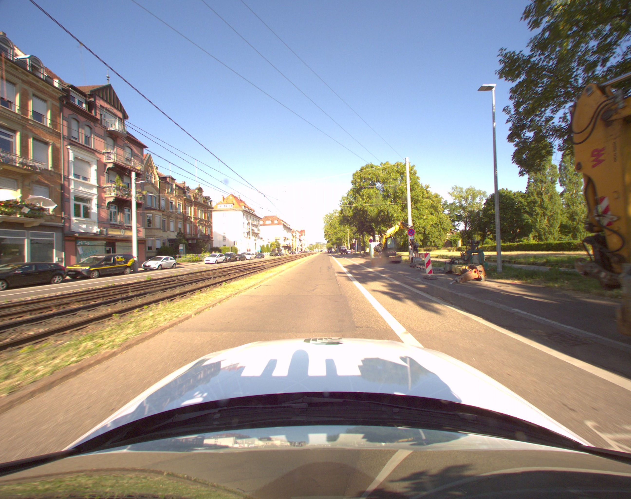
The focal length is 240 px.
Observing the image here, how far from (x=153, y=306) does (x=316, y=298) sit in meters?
4.68

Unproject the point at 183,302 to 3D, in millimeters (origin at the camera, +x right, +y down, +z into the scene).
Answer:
(-3962, 1574, 6872)

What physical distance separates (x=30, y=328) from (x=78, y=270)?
1678 centimetres

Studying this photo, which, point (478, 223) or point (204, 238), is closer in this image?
point (204, 238)

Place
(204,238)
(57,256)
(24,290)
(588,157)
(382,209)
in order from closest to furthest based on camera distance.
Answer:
1. (588,157)
2. (24,290)
3. (57,256)
4. (382,209)
5. (204,238)

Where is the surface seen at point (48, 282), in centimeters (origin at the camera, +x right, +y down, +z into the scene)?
(-1714, 214, 1492)

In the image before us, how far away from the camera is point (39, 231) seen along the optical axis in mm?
18617

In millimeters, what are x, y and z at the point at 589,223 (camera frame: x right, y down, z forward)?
(5582, -500, 4887)

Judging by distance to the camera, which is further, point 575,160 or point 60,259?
point 60,259

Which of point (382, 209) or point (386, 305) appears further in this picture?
point (382, 209)

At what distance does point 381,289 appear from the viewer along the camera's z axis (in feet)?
30.9

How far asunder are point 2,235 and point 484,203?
326ft

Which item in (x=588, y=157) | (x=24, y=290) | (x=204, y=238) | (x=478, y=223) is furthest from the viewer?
(x=478, y=223)

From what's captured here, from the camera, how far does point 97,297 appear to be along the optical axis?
27.7 ft

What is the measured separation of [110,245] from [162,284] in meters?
19.5

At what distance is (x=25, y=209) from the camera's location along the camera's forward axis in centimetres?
1686

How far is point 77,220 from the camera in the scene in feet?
70.2

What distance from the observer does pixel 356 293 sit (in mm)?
8311

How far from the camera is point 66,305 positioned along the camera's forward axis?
280 inches

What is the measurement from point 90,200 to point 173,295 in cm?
2280

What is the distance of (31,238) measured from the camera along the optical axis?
59.2 ft

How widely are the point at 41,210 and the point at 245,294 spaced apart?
21110mm

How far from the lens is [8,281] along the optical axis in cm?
1311
